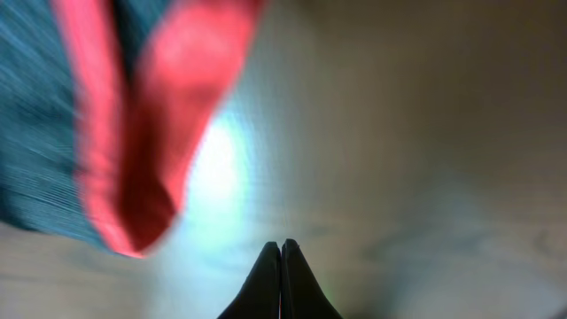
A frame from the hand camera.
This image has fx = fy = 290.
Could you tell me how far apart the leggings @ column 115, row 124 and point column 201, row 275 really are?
154mm
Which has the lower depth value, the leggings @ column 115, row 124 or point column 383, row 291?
The leggings @ column 115, row 124
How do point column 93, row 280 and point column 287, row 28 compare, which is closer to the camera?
Point column 287, row 28
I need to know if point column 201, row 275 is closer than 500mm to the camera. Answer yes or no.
Yes
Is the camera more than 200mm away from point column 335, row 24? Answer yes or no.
No
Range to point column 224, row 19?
129mm
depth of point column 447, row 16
143mm
